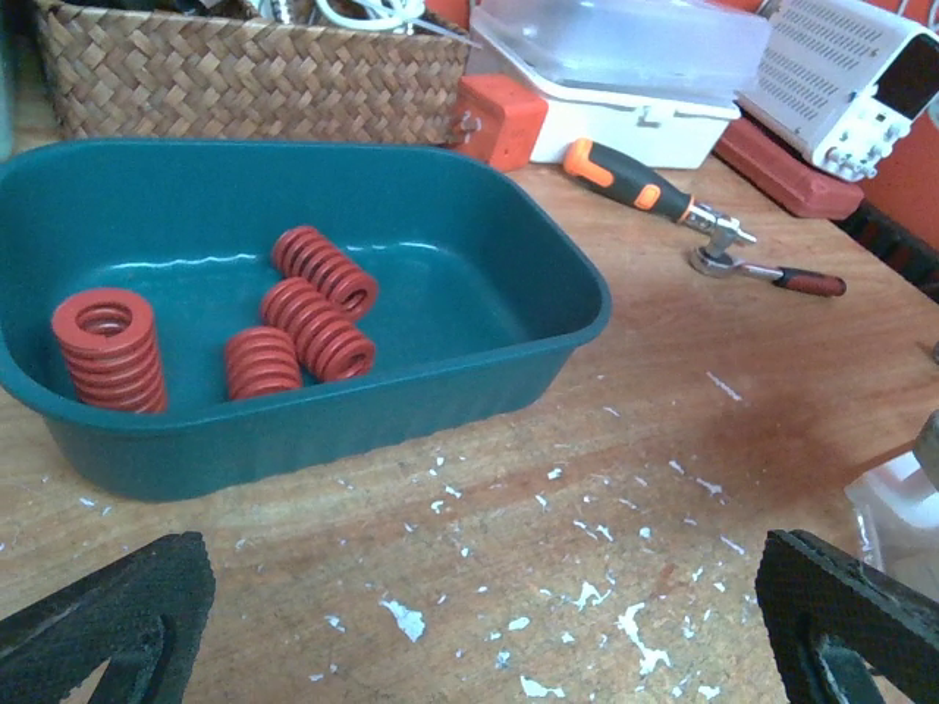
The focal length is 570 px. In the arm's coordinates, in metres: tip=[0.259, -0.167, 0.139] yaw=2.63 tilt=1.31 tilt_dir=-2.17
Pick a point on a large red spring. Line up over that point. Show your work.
Large red spring: pixel (103, 326)
Spot straight below the gripper: below the picture
Offset right in the picture ~ -0.119 m
Offset up in the picture ~ 0.111 m
Picture right, in the arm's axes = (cos(yaw), sin(yaw)) = (cos(2.63), sin(2.63)) = (-0.872, 0.490)
Picture up, in the arm's axes = (-sin(yaw), cos(yaw)) = (-0.490, -0.872)
Move = offset right * picture right + offset up * picture up = -0.119 * (-0.872, 0.490) + 0.111 * (-0.490, -0.872) = (0.049, -0.155) m
New position = tip + move = (0.259, -0.167) + (0.049, -0.155) = (0.308, -0.322) m
Distance to move = sqrt(0.049**2 + (-0.155)**2) = 0.163 m
Lined up before the move (within 0.02 m)? 0.163 >= 0.02, so no
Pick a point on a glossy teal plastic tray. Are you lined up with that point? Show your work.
Glossy teal plastic tray: pixel (490, 297)
Spot straight below the gripper: below the picture
Offset right in the picture ~ 0.037 m
Offset up in the picture ~ 0.235 m
Picture right, in the arm's axes = (cos(yaw), sin(yaw)) = (cos(2.63), sin(2.63)) = (-0.872, 0.490)
Picture up, in the arm's axes = (-sin(yaw), cos(yaw)) = (-0.490, -0.872)
Move = offset right * picture right + offset up * picture up = 0.037 * (-0.872, 0.490) + 0.235 * (-0.490, -0.872) = (-0.147, -0.187) m
New position = tip + move = (0.259, -0.167) + (-0.147, -0.187) = (0.112, -0.354) m
Distance to move = sqrt((-0.147)**2 + (-0.187)**2) = 0.238 m
Lined up (within 0.02 m)? 0.238 >= 0.02, so no
